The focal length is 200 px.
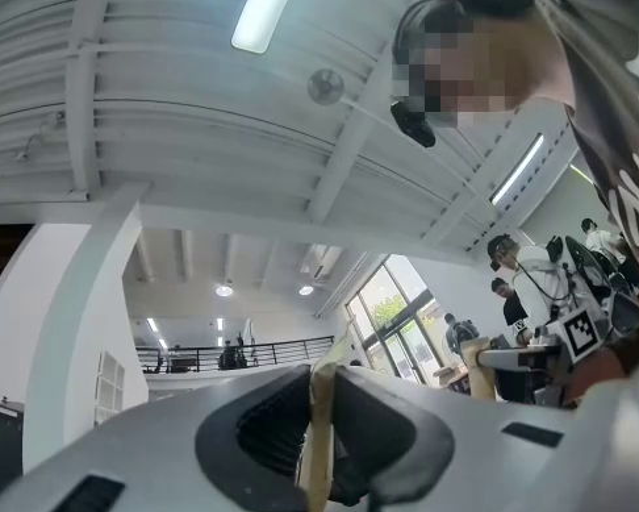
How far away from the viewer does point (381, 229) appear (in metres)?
2.341

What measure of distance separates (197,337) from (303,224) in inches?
327.39

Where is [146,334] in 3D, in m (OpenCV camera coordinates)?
(-6.973, 3.068, 6.093)

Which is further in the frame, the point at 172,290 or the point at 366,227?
the point at 172,290

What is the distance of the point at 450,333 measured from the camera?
2750 mm

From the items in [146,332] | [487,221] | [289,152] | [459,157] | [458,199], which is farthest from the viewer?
[146,332]

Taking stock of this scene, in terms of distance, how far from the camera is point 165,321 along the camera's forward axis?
6127mm

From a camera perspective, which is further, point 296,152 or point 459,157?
point 459,157

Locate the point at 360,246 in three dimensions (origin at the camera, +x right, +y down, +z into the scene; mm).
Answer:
(462, -105, 2198)

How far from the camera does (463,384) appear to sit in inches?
115.50

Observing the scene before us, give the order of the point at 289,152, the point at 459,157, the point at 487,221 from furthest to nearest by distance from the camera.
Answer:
the point at 487,221
the point at 459,157
the point at 289,152

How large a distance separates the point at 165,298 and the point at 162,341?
2.271 metres

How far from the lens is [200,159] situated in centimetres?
129.1

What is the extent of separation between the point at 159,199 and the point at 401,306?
19.769 ft

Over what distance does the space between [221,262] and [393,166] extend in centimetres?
625.7

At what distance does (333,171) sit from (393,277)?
5.118 meters

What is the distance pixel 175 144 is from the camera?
1.143 m

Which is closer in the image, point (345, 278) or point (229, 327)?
point (345, 278)

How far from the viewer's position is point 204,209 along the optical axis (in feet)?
4.400

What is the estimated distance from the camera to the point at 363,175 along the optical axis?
182.8 cm

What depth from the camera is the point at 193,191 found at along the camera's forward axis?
138.2 centimetres

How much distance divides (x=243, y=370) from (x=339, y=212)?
568.2 cm

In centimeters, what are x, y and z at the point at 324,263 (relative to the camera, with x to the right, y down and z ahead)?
(15.6, 26.5, 670.2)
